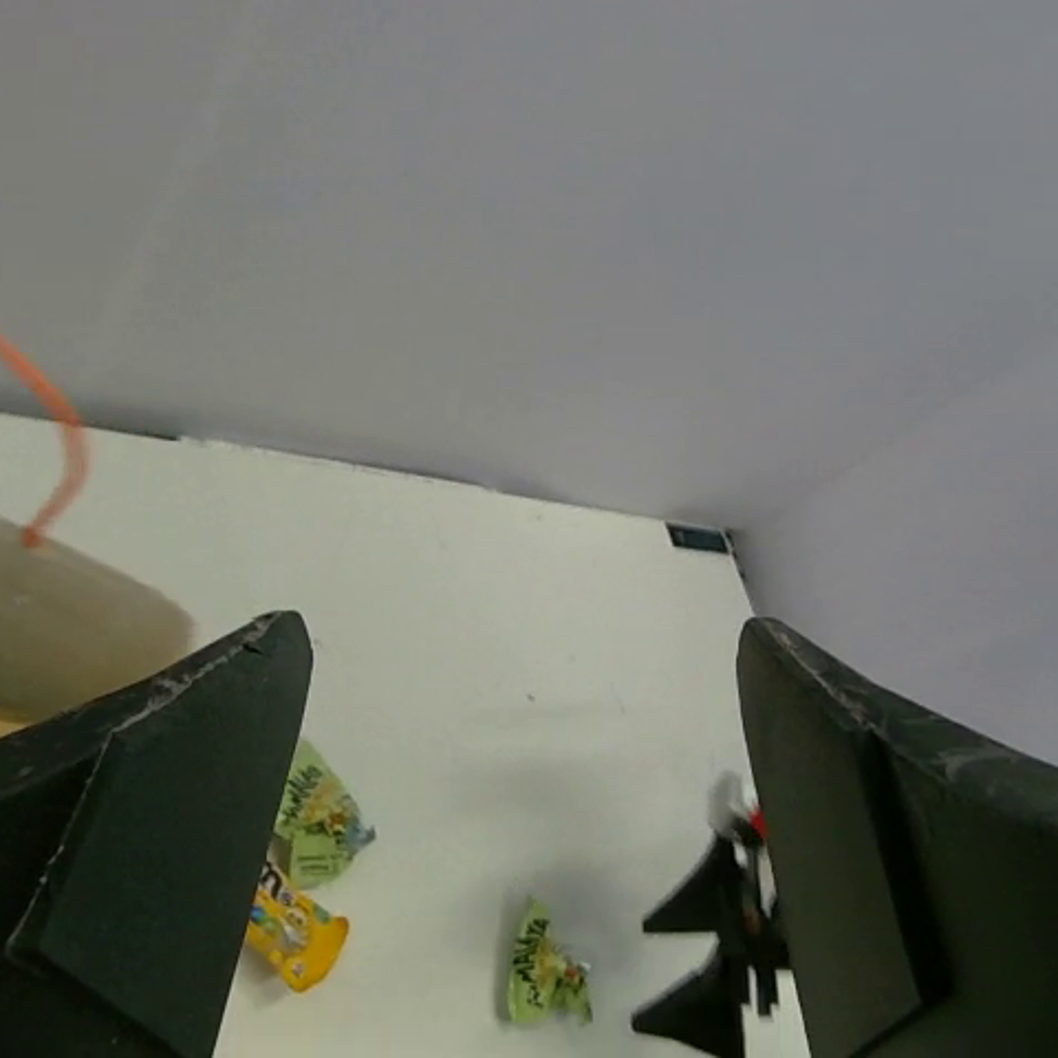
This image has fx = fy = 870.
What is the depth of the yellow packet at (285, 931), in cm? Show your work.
True span ~ 4.4 cm
Opposite edges: (265, 956), (311, 899)
Apparent span = sqrt((311 - 265)**2 + (956 - 899)**2) = 73 px
Distance = focal length * true span / apparent span = 870 * 4.4 / 73 = 52.4 cm
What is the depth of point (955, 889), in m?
0.068
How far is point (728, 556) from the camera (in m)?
1.102
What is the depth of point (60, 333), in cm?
56.8
